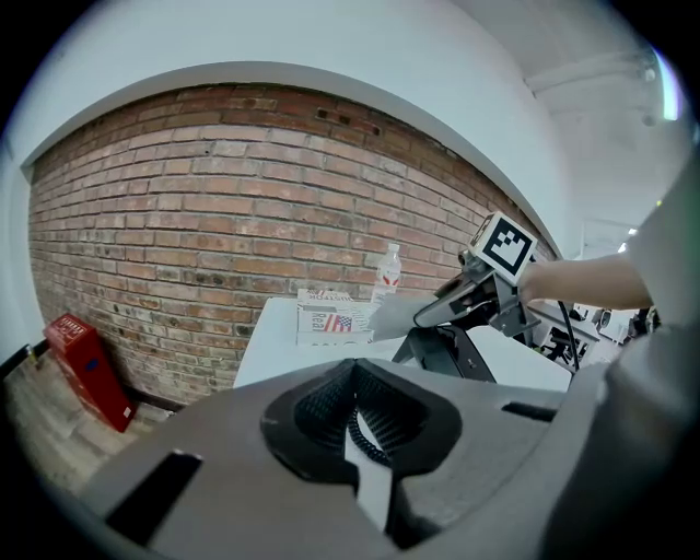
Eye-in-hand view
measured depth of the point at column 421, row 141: 52.1cm
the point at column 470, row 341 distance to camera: 24.9cm
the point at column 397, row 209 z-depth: 56.8cm
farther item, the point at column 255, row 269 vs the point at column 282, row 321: the point at column 255, row 269
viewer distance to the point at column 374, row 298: 51.2cm
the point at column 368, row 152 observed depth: 48.4cm
